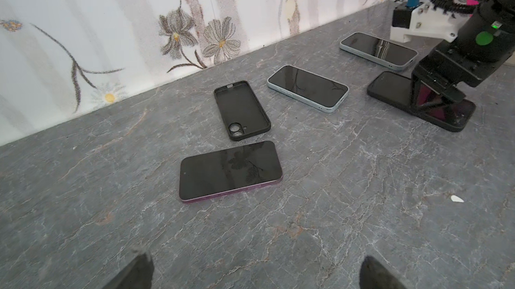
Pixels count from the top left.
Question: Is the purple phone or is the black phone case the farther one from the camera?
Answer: The black phone case lies farther out.

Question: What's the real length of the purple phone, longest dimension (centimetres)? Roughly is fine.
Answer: Best guess, 14 cm.

